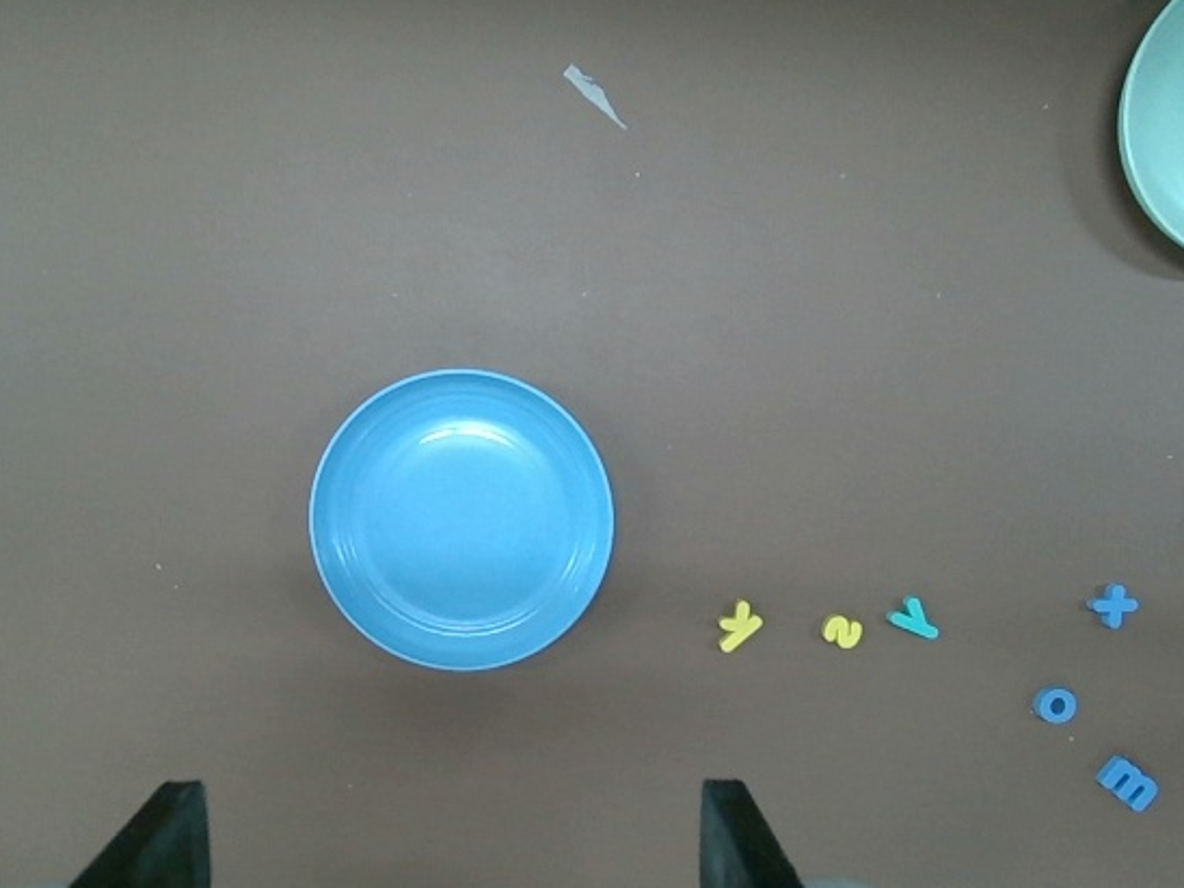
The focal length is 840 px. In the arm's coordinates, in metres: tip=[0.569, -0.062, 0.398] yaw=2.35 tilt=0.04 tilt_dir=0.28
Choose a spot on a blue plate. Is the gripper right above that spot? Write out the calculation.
Blue plate: at (463, 504)
Spot straight below the gripper: (505, 504)
Offset right in the picture ≈ -0.029 m
Offset up in the picture ≈ 0.001 m
Picture right, in the arm's axes = (cos(yaw), sin(yaw)) = (cos(2.35), sin(2.35)) = (-0.703, 0.711)
Picture up, in the arm's axes = (-sin(yaw), cos(yaw)) = (-0.711, -0.703)
Move = offset right × picture right + offset up × picture up = -0.029 × (-0.703, 0.711) + 0.001 × (-0.711, -0.703) = (0.020, -0.021) m
Target = tip + move = (0.569, -0.062) + (0.020, -0.021) = (0.589, -0.083) m
Distance to move = √(0.020² + (-0.021)²) = 0.029 m
Lined up (within 0.02 m)? 0.029 ≥ 0.02, so no
